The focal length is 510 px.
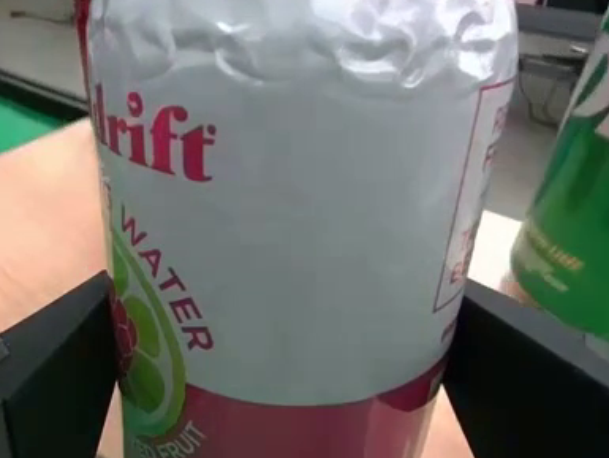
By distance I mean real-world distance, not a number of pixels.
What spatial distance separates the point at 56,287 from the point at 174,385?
0.437 feet

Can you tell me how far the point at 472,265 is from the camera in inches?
8.84

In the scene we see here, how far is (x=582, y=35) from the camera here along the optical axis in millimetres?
2211

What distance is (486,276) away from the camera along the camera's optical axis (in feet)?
0.72

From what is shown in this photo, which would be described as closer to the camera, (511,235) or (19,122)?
(511,235)

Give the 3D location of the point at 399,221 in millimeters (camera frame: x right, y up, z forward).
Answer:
(11, 1, 66)

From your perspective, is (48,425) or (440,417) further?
(440,417)

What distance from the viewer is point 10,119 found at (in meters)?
0.39

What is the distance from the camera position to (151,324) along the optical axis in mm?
73

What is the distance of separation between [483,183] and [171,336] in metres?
0.05

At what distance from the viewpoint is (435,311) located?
3.10 inches

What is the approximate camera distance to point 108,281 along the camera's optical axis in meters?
0.09

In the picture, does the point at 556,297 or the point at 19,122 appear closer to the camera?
the point at 556,297

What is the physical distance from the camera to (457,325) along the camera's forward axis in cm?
9.7

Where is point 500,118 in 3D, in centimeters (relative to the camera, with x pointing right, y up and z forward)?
(2.6, 1.5, 7.3)

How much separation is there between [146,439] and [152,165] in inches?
1.99

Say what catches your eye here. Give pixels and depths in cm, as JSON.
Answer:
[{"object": "crinkled silver-and-pink can", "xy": [287, 198], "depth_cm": 6.1}]

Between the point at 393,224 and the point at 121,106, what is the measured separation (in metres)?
0.04
